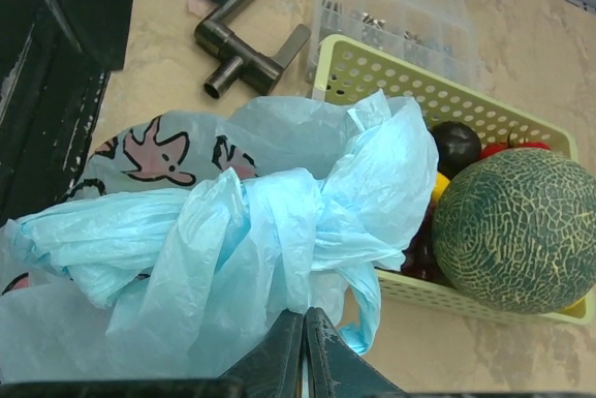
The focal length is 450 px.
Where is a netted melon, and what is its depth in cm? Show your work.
Position in the image: (521, 224)
Opposite edges: (522, 149), (522, 312)
Apparent size = 312 - 149 = 163 px
Physical size ≈ 11.0 cm
Distance from the camera = focal length · physical size / apparent size = 450 · 11.0 / 163 = 30.4 cm
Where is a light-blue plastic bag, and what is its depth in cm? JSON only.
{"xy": [170, 268], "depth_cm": 11.3}
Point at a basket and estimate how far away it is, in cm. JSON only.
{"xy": [356, 69], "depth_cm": 41.9}
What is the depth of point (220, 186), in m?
0.119
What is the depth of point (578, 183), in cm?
28.2
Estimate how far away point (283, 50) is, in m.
0.433
